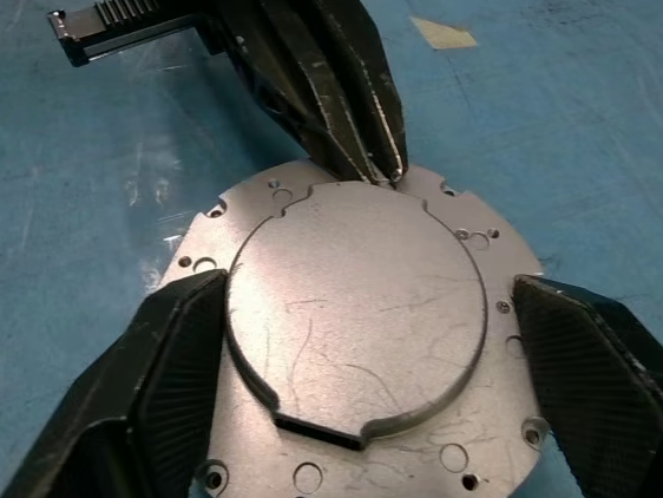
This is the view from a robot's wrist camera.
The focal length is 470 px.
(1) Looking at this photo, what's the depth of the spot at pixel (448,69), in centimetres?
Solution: 21.8 centimeters
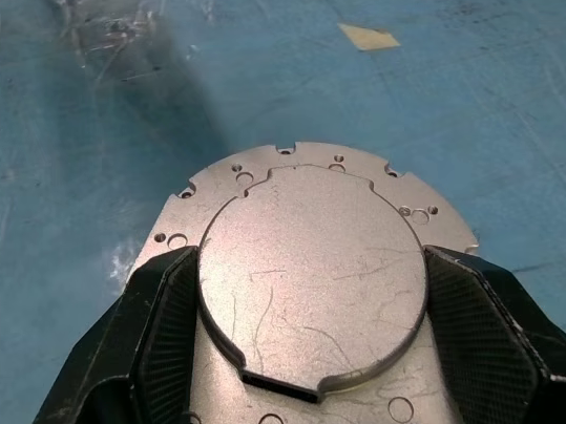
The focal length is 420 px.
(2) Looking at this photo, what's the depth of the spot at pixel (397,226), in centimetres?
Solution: 10.5 centimeters
